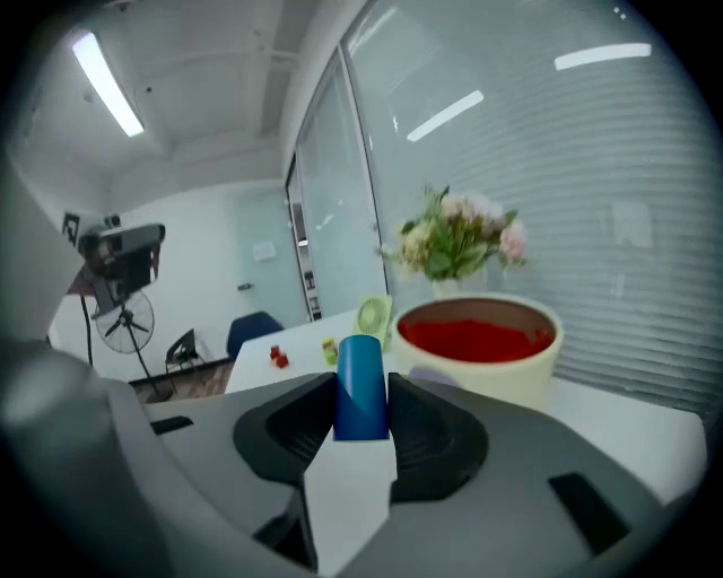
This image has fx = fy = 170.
Operator: How much distance separates the camera from the blue cylinder block near x=363, y=388?
Robot: Around 3.6 inches.
Operator: How much distance separates the camera from the surface at x=311, y=247?
Robot: Around 58.8 inches.
Operator: How much distance separates the camera from the surface at x=255, y=198?
Robot: Around 76.1 inches.
Operator: How much distance separates the camera from the surface at x=440, y=231?
Robot: Around 9.3 inches.
Operator: How much distance separates the camera from the surface at x=365, y=161?
Robot: Around 22.9 inches.
Operator: How much distance separates the camera from the surface at x=278, y=280?
Robot: Around 87.0 inches.
Operator: If I drew a straight line from the surface at x=365, y=161 to the blue cylinder block near x=363, y=388, how long would it be?
Robot: The distance is about 29.6 inches.
Operator: Depth of the surface at x=328, y=149 from the viewer?
Robot: 32.7 inches from the camera.
